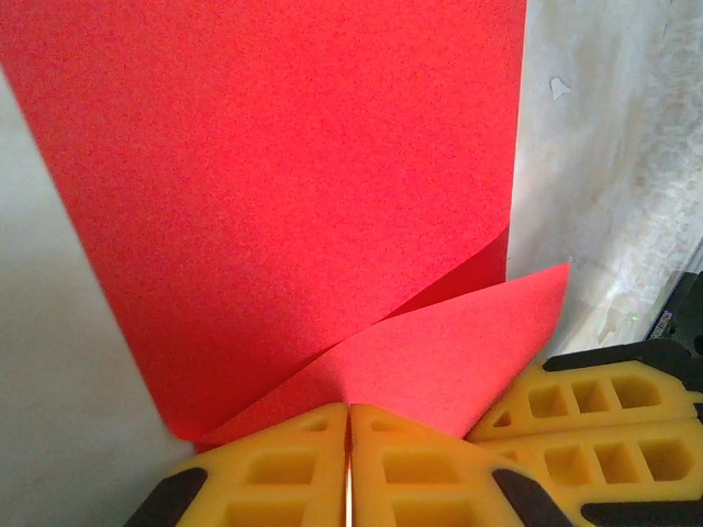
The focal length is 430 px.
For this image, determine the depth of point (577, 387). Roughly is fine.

approx. 13 centimetres

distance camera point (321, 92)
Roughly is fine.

approx. 7 centimetres

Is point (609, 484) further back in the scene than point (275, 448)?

yep

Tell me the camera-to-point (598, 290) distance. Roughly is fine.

approx. 21 centimetres

